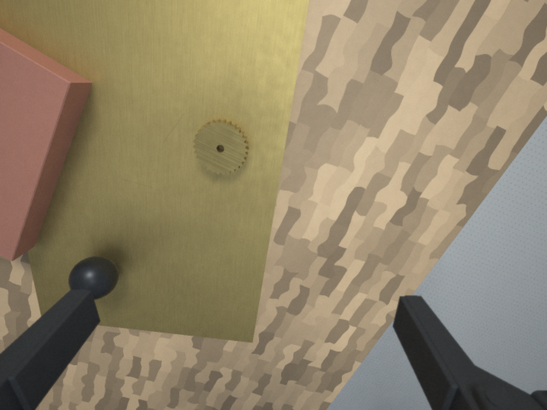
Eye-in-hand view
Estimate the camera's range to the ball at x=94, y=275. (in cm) About 27.0 centimetres.
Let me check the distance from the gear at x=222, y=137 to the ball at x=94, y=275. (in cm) About 17.8 centimetres.
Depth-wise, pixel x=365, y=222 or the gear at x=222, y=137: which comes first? The gear at x=222, y=137.
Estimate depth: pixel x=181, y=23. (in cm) About 22.0 centimetres.
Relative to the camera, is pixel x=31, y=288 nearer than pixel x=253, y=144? No.
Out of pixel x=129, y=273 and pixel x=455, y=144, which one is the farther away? Pixel x=129, y=273.
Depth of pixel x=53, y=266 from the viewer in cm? About 30.8 centimetres.
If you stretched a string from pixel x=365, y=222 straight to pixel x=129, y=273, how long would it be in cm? About 25.7 centimetres.
